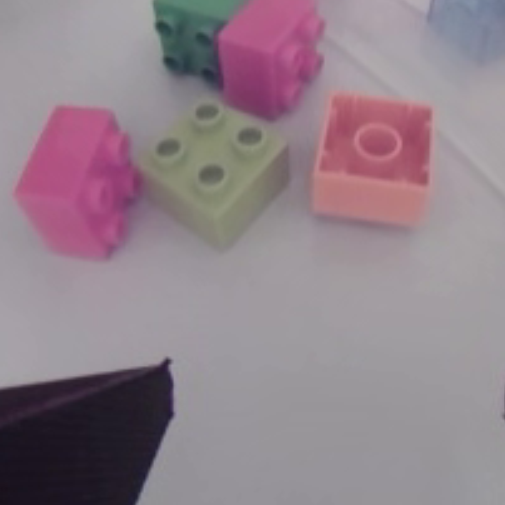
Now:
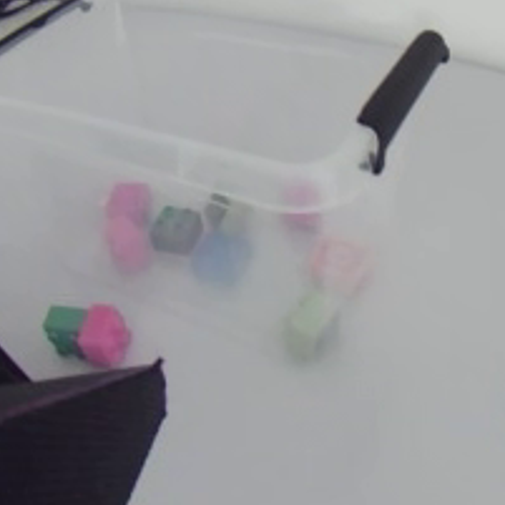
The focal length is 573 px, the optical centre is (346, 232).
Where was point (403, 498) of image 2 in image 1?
out of view
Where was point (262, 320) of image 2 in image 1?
out of view
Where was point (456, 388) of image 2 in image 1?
out of view
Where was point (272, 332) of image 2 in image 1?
out of view
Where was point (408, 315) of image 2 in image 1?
out of view
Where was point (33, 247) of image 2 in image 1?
out of view
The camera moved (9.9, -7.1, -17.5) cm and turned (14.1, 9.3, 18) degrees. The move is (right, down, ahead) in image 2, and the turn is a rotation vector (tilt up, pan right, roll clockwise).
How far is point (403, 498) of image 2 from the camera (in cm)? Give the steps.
In image 1: out of view, so can't triangulate
Estimated depth ≈ 29.8 cm
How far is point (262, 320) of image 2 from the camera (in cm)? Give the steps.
In image 1: out of view, so can't triangulate
Estimated depth ≈ 39.0 cm
